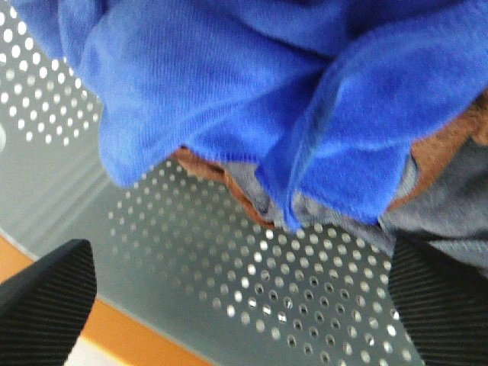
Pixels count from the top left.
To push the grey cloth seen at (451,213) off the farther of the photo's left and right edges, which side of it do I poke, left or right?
right
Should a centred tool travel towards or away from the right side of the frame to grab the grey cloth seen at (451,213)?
towards
